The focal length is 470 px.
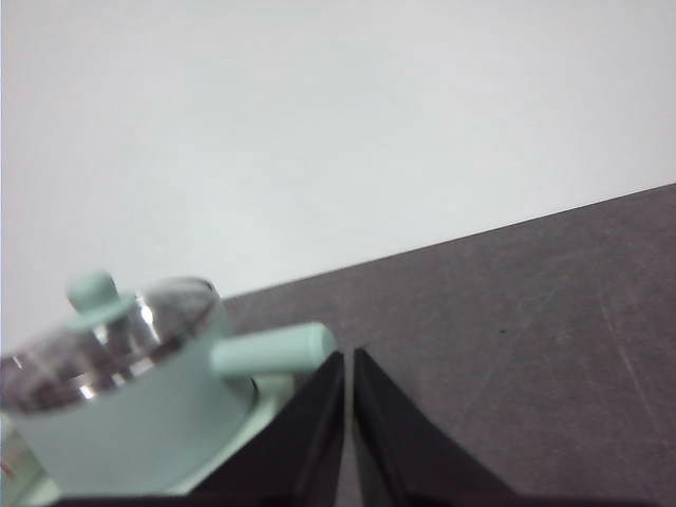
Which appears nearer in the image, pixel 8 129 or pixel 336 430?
pixel 336 430

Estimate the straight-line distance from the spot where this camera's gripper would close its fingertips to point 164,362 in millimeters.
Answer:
218

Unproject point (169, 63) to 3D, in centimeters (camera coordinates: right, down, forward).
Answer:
(-25.5, -27.1, 69.1)

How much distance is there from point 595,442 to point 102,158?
2.427ft

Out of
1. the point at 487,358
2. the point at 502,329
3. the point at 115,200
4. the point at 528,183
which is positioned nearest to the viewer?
the point at 487,358

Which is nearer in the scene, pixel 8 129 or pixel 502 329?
pixel 502 329

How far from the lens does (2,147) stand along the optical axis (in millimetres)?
744

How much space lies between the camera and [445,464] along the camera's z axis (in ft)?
0.237

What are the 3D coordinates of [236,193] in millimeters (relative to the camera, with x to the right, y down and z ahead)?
(-173, -91, 747)

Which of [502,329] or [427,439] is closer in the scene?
[427,439]

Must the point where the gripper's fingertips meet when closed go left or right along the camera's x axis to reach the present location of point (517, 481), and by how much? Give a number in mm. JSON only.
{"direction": "right", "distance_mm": 108}

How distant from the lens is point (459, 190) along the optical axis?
718 millimetres

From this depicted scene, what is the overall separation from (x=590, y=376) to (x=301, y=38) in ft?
1.812

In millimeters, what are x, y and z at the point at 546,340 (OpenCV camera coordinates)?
(182, 81, 435)

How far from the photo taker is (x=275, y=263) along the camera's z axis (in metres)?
0.781

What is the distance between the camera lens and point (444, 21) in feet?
2.114

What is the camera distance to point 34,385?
348 mm

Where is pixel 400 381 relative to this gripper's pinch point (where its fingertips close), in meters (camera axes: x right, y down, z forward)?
(0.049, 0.091, 0.317)

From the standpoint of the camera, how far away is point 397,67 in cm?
66.8

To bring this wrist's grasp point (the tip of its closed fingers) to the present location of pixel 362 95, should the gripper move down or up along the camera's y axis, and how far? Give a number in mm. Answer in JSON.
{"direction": "up", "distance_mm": 254}

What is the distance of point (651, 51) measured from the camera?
0.635m

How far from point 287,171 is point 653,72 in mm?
525

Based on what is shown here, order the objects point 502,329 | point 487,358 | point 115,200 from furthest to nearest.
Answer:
point 115,200 > point 502,329 > point 487,358

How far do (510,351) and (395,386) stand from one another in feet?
1.216

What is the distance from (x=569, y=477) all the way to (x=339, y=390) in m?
0.264

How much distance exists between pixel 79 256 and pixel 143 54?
13.61 inches

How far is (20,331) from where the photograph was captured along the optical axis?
849 millimetres
